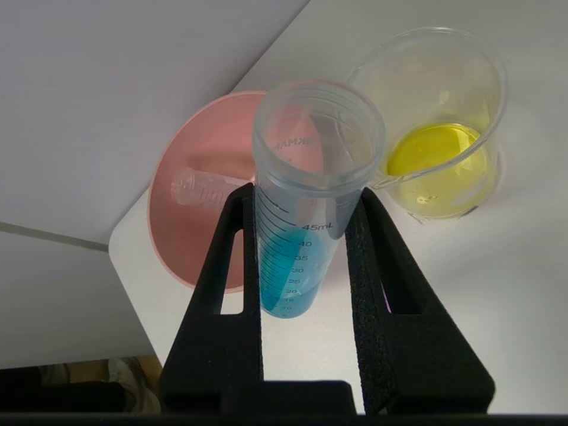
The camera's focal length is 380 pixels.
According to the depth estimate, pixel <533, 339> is 0.24 metres from the camera.
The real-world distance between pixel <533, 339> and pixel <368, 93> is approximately 0.18 metres.
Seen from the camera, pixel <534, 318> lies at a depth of 0.24 metres.
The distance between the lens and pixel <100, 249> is 0.44 metres.
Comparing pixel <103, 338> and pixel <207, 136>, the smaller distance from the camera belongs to pixel <207, 136>.
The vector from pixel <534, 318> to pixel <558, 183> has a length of 0.09 metres.
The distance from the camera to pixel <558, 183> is 0.25 metres.
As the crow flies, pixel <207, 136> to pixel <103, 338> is 0.55 metres.
